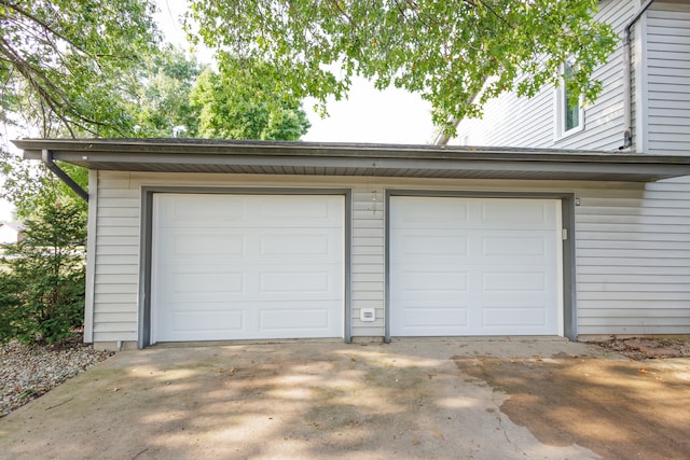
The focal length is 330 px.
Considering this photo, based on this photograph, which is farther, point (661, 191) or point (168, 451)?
point (661, 191)

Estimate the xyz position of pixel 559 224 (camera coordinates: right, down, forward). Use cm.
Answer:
(317, -8, 483)

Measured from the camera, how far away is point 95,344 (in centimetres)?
425

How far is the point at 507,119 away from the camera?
8.60 metres

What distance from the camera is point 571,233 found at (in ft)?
15.4

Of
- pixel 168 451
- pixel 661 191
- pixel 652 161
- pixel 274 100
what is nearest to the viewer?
pixel 168 451

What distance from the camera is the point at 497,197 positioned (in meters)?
4.75

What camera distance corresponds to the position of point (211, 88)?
589 inches

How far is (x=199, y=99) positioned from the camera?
51.9 feet

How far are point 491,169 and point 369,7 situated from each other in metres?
3.28

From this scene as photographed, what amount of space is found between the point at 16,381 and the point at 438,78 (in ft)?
23.8

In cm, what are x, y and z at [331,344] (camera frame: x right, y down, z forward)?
(-18, 156, 446)

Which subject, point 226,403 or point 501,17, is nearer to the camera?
point 226,403

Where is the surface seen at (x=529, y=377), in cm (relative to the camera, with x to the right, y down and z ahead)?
(195, 156, 344)

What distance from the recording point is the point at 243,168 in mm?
4172

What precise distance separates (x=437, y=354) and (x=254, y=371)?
86.4 inches

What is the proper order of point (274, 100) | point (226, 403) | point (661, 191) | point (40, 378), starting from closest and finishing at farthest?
1. point (226, 403)
2. point (40, 378)
3. point (661, 191)
4. point (274, 100)

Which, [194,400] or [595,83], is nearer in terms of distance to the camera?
[194,400]

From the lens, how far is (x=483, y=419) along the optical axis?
2.63 metres

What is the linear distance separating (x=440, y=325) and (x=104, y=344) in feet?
15.0

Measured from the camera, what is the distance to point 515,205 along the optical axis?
15.9 feet

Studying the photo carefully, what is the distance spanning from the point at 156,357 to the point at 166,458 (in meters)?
2.18

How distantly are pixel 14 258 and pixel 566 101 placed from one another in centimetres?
962
